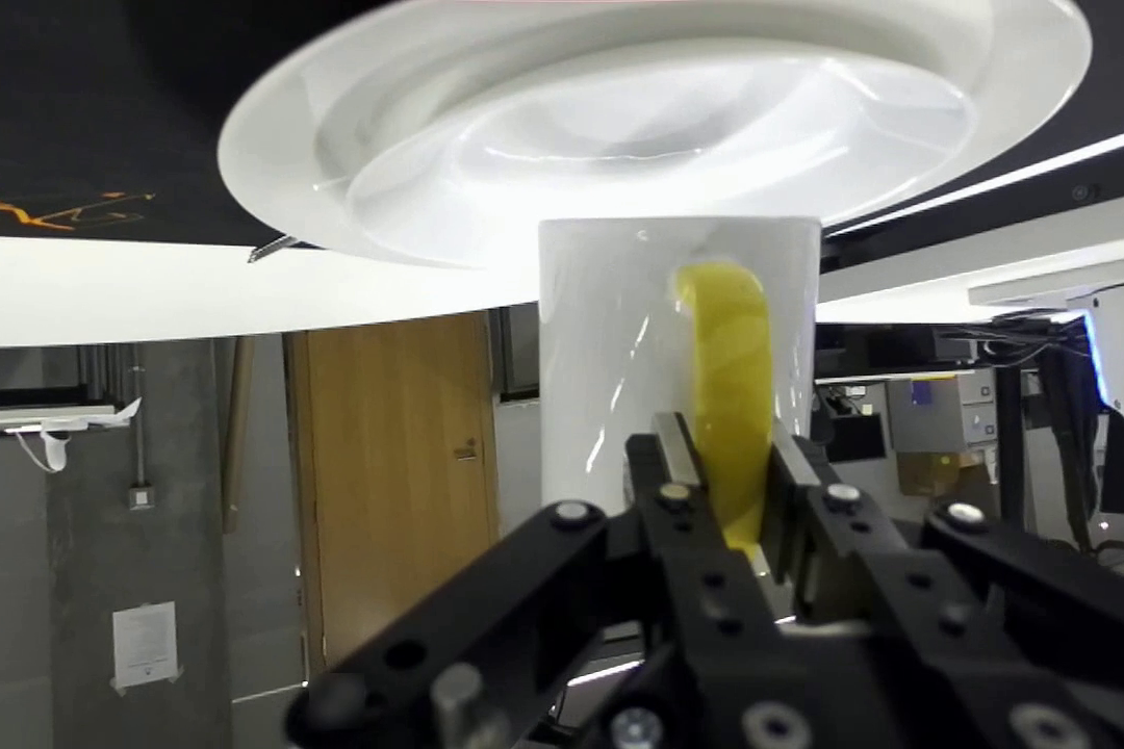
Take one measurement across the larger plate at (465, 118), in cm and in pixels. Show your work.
Actual span ≈ 22.5 cm
Opposite edges: (222, 133), (1027, 133)
Apparent span = 1027 - 222 = 805 px
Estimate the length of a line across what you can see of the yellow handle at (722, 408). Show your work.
Actual span ≈ 1.7 cm
Opposite edges: (692, 411), (773, 404)
Apparent span = √((773 - 692)² + (411 - 404)²) = 81 px
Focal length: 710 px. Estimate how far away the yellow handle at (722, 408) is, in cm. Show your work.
Distance = focal length · actual span / apparent span = 710 · 1.7 / 81 = 14.9 cm
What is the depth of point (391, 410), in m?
3.75
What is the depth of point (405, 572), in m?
3.74
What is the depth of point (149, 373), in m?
2.91
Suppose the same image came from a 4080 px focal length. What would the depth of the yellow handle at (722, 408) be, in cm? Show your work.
Distance = focal length · actual span / apparent span = 4080 · 1.7 / 81 = 85.6 cm
